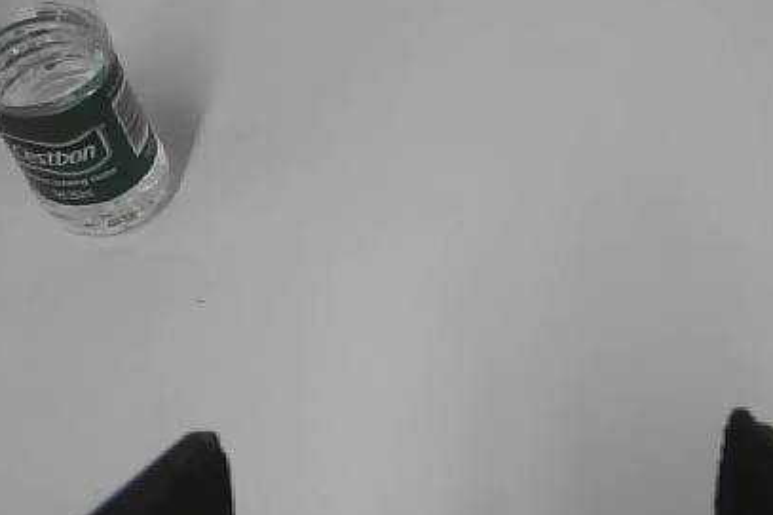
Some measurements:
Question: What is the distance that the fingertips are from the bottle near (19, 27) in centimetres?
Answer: 30.0 cm

